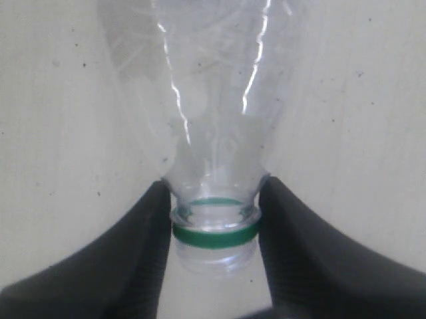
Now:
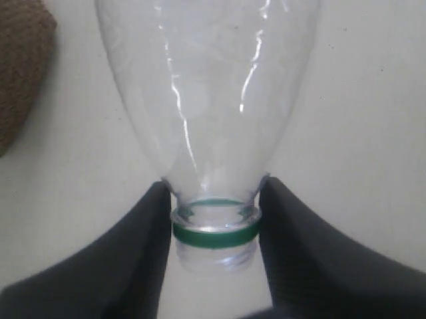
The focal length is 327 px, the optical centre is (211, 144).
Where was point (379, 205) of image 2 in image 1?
out of view
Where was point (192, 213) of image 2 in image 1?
moved
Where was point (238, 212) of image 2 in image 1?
moved
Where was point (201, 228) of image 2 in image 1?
moved
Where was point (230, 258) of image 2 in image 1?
moved
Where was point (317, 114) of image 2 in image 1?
out of view
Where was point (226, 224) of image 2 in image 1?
moved
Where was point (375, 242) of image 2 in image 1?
out of view
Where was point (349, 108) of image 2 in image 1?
out of view
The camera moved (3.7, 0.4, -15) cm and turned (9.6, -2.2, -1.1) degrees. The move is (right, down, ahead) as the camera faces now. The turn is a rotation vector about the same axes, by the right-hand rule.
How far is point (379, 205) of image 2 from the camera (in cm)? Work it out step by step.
Match in image 1: out of view, so can't triangulate
Estimated depth: about 25.5 cm
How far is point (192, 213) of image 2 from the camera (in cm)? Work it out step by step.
Match in image 1: it moved, so can't triangulate
Estimated depth: about 11.4 cm
